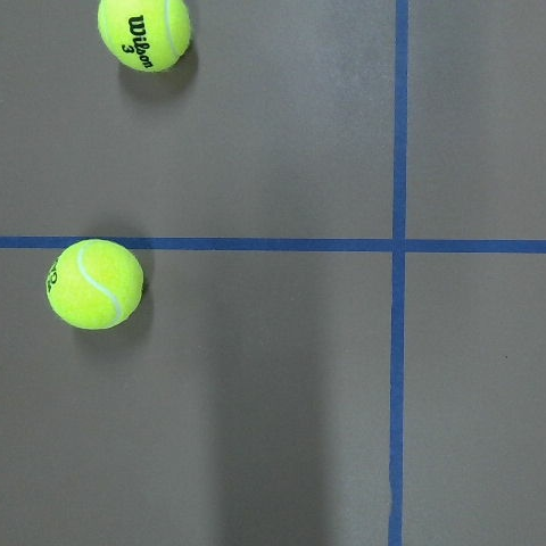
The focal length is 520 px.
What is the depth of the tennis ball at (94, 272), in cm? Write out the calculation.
Actual span ≈ 6.6 cm
Endpoints: (94, 239), (94, 329)
Apparent span = 329 - 239 = 90 px
Distance from the camera = focal length · actual span / apparent span = 520 · 6.6 / 90 = 38.1 cm
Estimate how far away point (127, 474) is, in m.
0.42
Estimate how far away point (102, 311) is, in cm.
37.5
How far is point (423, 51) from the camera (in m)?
0.42
